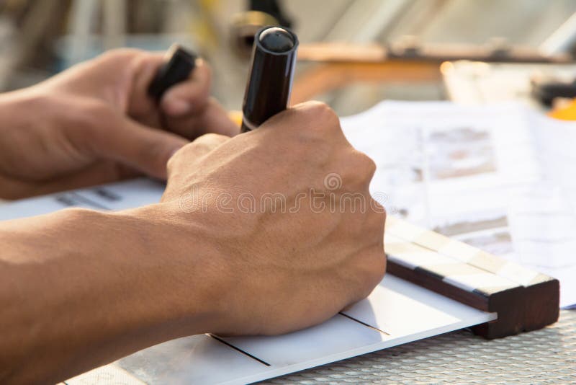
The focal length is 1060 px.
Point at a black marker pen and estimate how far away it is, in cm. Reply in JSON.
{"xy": [269, 76], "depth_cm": 47.0}
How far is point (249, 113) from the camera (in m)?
0.493
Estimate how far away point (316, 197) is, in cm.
48.4
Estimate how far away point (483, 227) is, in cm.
59.1
